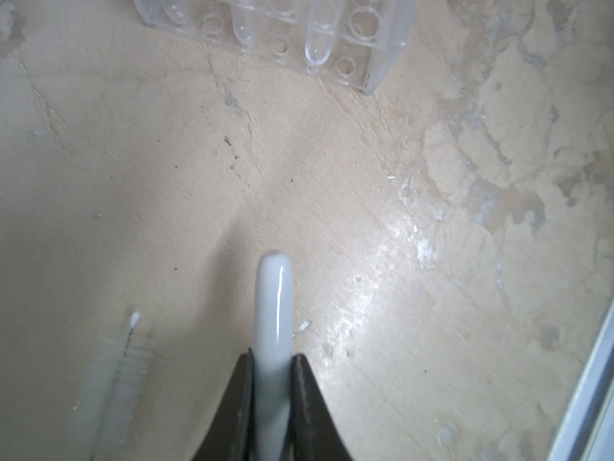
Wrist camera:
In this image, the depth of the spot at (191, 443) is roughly 12.2 cm.
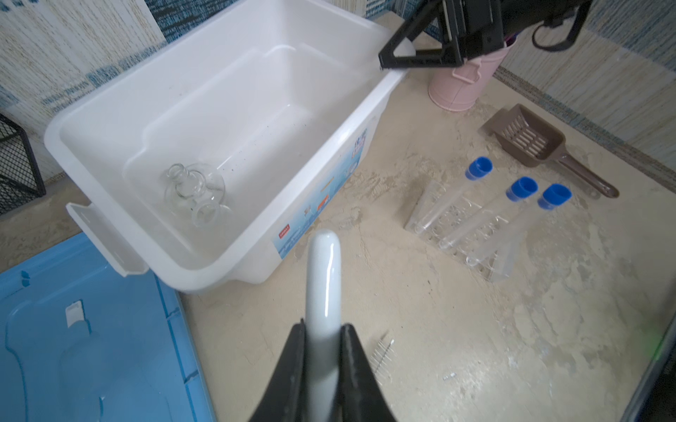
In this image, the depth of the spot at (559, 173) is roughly 40.1 cm.
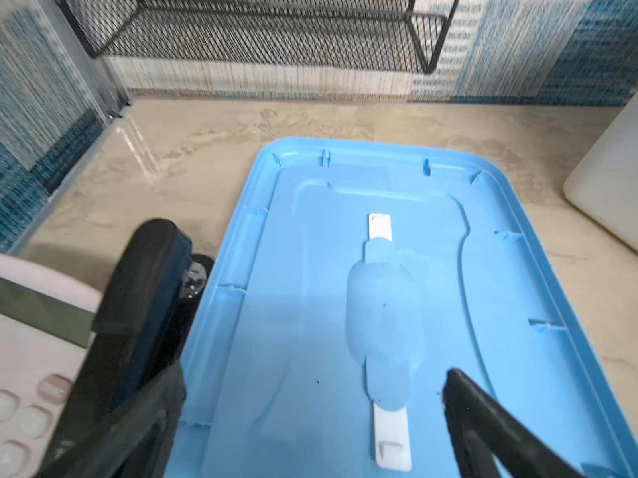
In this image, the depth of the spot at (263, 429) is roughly 15.0 cm.
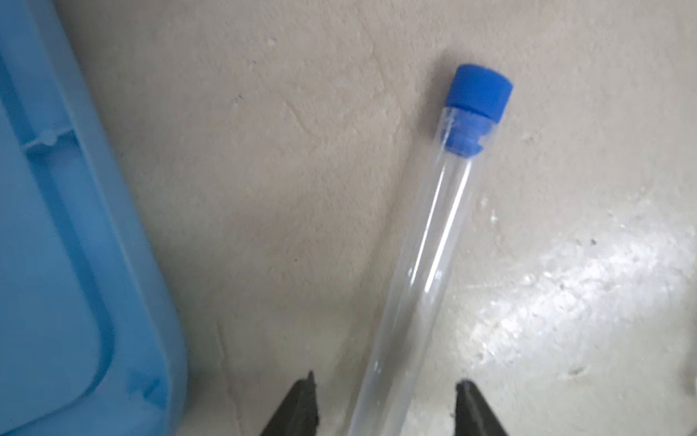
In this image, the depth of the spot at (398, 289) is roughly 11.5 cm.
